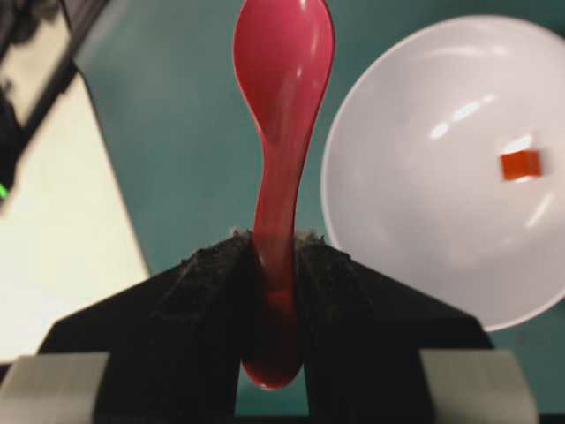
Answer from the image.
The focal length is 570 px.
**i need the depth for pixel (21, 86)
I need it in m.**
0.766 metres

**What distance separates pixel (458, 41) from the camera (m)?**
0.292 metres

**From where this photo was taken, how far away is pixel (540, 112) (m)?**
0.293 metres

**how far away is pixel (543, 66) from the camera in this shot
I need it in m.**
0.279 metres

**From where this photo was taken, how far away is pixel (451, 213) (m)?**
0.319 metres

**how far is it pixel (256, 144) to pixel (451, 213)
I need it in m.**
0.191 metres

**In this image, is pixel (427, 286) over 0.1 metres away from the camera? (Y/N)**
Y

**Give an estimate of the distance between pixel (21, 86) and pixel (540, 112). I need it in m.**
0.684 metres

